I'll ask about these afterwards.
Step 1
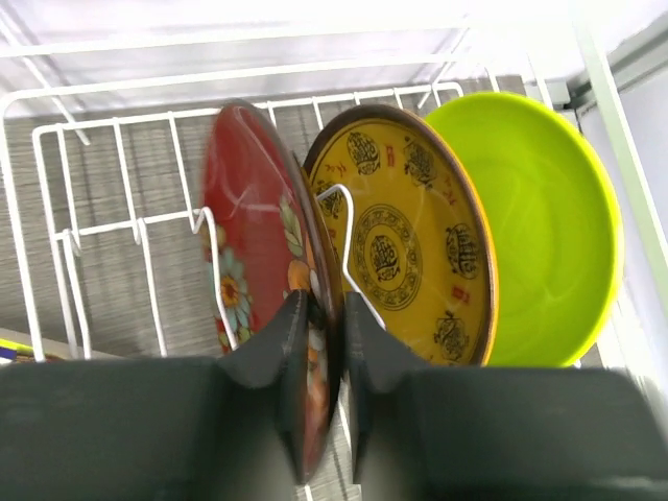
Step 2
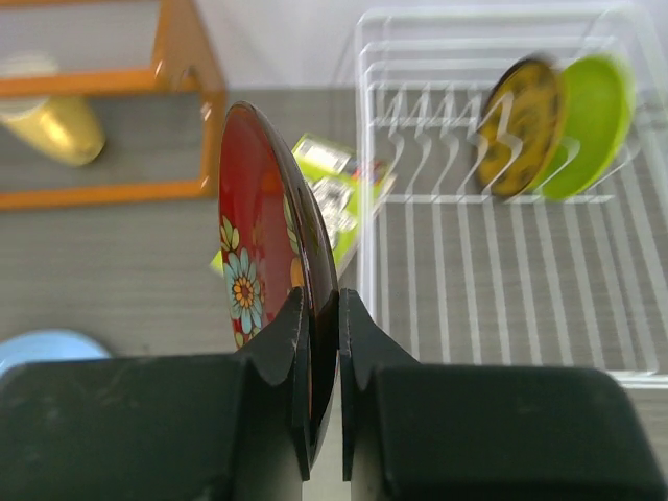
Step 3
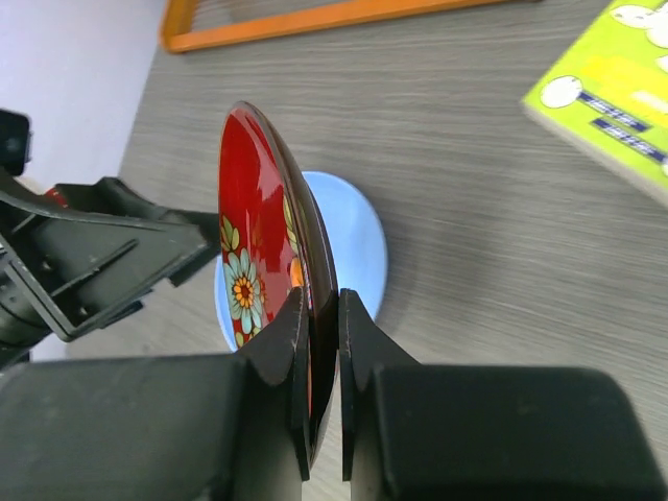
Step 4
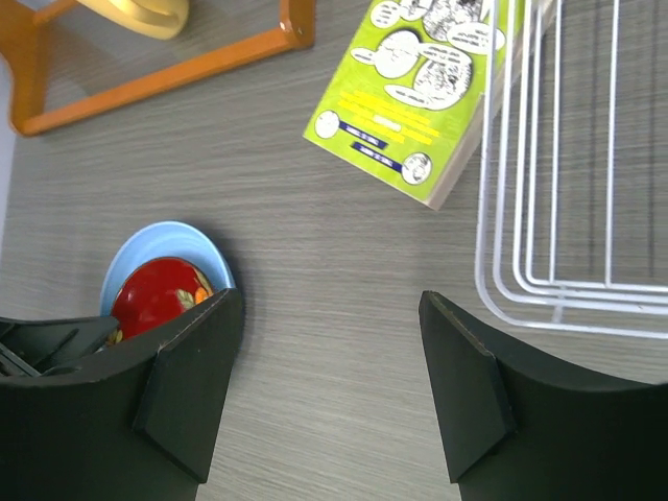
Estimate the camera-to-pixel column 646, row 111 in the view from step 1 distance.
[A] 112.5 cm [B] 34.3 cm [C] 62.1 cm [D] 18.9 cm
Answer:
B
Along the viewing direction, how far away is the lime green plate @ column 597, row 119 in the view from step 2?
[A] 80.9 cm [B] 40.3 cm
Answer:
B
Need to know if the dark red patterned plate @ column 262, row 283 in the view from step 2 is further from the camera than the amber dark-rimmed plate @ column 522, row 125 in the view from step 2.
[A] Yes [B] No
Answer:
B
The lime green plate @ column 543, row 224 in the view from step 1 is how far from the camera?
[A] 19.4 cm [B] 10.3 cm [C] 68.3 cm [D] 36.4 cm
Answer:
A
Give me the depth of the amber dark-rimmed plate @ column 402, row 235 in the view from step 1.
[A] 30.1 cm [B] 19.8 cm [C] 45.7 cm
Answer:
B
